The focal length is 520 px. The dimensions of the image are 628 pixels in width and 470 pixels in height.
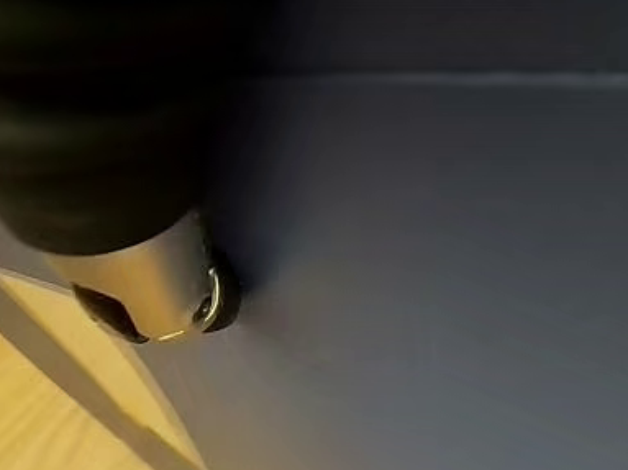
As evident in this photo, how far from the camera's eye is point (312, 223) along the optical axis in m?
0.104

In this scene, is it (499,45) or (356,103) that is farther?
(356,103)

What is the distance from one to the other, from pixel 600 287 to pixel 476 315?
26 millimetres

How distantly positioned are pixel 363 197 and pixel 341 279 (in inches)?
0.85

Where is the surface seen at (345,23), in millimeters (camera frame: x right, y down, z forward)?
(5, -32, 78)

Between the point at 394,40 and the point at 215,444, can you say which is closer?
the point at 394,40

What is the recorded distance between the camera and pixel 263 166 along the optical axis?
0.338 ft

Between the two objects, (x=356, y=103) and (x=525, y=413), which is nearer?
(x=356, y=103)

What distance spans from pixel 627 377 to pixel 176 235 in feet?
0.265

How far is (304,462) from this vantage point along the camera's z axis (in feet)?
0.593

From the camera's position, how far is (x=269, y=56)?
0.296 ft

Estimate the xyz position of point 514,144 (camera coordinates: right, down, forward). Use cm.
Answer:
(2.8, -1.3, 7.3)

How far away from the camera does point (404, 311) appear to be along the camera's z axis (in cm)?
11.1

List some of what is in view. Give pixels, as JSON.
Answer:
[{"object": "blue folder", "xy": [545, 274]}]

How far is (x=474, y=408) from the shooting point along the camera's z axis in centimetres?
12.0

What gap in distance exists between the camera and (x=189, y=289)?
0.111 meters

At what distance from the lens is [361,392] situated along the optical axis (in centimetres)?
13.8

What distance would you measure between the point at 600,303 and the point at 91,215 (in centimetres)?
8.1
